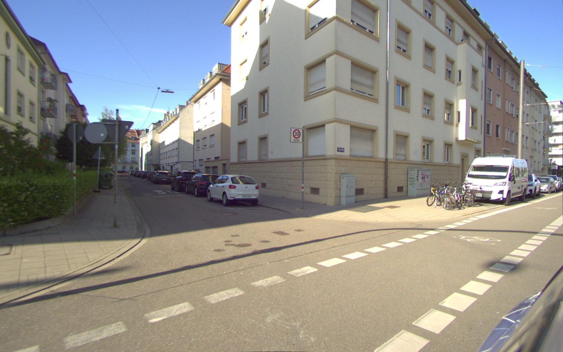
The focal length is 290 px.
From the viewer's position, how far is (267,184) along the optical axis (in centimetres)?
1904

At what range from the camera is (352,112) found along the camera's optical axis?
14039mm

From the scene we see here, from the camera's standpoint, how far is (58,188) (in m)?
7.58

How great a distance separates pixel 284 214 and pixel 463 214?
6.55 meters

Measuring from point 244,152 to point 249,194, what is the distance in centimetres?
996

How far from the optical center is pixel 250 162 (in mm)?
21499

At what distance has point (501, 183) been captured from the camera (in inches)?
574

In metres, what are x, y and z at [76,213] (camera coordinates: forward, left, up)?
(9.90, 6.83, -1.33)

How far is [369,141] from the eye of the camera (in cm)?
1528

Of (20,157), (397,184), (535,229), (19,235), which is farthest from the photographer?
(397,184)

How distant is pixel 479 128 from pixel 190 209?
2448 centimetres

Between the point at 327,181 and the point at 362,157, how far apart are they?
236 cm

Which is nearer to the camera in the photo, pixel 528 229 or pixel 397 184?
pixel 528 229

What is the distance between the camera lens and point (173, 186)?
79.0ft

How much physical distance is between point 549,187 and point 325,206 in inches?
984

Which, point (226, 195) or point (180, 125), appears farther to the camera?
point (180, 125)

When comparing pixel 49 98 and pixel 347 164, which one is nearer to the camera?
pixel 347 164

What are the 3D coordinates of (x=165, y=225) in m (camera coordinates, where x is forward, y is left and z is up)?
(8.60, 3.33, -1.50)

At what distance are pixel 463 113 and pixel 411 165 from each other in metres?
8.71

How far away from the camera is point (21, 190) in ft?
21.3

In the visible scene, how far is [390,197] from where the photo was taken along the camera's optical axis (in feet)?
51.4

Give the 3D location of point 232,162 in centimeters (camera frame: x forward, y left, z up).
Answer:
(2459, 381, 85)

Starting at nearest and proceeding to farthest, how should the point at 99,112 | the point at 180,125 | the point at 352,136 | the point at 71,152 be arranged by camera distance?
the point at 352,136 < the point at 71,152 < the point at 180,125 < the point at 99,112
